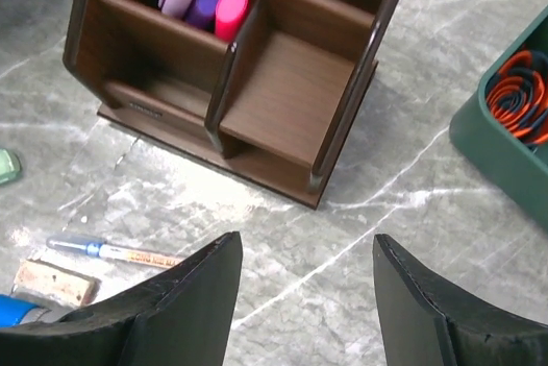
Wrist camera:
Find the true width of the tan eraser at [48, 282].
2.4 cm
